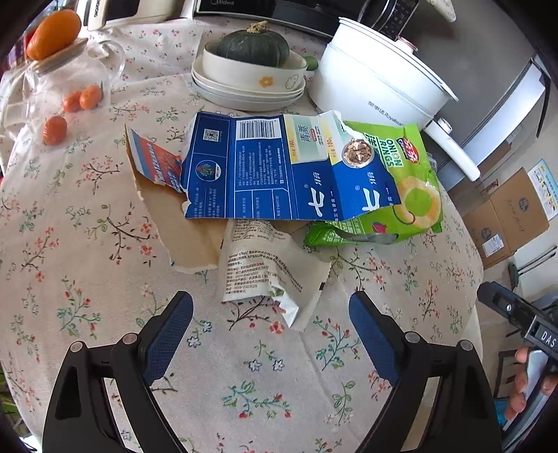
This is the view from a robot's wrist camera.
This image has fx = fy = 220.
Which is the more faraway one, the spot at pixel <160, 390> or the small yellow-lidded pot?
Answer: Small yellow-lidded pot not found.
Give the pixel coordinates of a green snack bag.
Answer: <415, 188>
Give the pixel coordinates of a white pot.
Answer: <377, 77>
